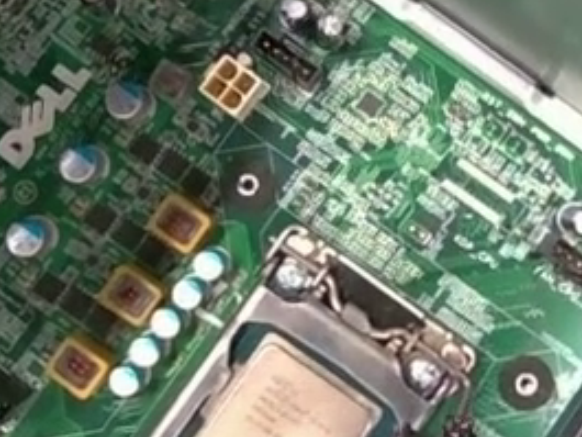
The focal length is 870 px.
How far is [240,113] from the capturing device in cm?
18.8

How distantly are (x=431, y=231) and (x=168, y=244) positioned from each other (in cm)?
5.8

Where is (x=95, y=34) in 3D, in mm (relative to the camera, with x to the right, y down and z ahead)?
(-43, -42, 197)

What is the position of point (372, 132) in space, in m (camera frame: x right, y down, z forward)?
(0.018, -0.019, 0.194)

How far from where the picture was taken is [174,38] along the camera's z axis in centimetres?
19.6

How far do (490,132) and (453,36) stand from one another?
24mm

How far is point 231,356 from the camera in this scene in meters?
0.191

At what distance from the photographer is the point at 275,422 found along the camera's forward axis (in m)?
0.190

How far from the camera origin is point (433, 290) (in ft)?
0.634

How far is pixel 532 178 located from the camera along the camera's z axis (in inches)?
7.54

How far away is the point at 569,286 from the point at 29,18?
13.5 cm

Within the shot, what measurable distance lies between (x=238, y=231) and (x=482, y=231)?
54 mm

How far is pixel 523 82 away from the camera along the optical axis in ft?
0.640

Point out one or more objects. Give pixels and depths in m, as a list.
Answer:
- cpu (277,427): 0.190 m

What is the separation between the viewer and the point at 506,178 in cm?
19.2
